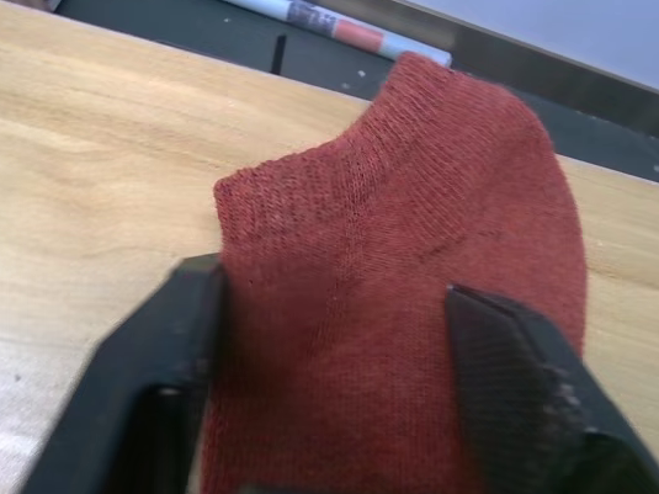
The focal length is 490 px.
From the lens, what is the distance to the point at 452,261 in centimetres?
10.9

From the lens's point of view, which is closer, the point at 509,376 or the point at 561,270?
the point at 509,376

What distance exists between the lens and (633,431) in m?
0.065

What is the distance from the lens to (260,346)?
0.303 feet

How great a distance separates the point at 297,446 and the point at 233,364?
1.9 cm

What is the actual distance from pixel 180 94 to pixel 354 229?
0.062 m

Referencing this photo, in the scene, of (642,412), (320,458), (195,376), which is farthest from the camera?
(642,412)

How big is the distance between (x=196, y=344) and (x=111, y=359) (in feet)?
0.037

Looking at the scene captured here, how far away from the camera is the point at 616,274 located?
138 millimetres

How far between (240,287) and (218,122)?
0.173ft

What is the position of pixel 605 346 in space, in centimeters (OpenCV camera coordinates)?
(7.2, 2.6, 12.9)

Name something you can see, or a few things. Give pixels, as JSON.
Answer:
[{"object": "long white strip", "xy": [304, 15]}]

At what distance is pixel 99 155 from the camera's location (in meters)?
0.116

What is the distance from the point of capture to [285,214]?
9.9 cm

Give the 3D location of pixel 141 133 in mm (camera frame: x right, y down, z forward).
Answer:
(-47, -28, 120)

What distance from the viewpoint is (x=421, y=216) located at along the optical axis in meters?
0.110

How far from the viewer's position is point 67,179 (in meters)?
0.112
